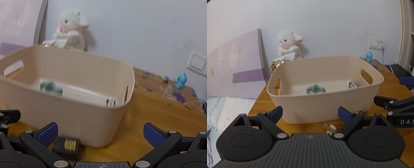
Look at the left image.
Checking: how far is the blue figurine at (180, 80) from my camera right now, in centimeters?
Roughly 53.3 centimeters
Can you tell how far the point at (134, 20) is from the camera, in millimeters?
Roughly 555 millimeters
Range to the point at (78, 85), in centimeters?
Roughly 39.1 centimeters
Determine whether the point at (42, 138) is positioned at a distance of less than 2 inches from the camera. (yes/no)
No
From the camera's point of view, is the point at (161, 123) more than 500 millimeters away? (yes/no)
No
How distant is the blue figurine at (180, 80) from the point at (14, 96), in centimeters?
Roughly 58.7 centimeters
